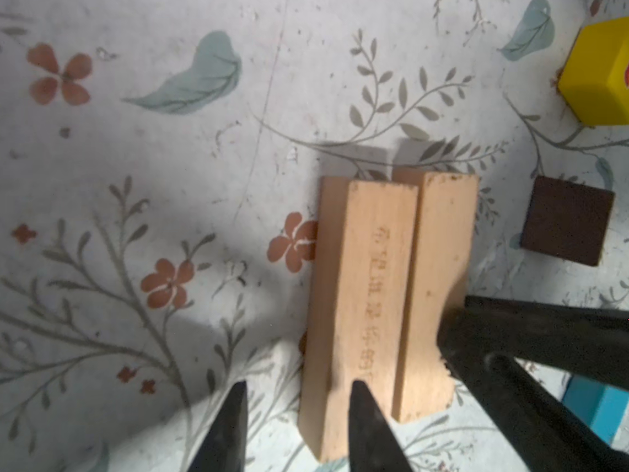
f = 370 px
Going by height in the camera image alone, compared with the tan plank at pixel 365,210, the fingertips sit lower.
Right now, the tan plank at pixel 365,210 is 5.0 centimeters from the gripper tips.
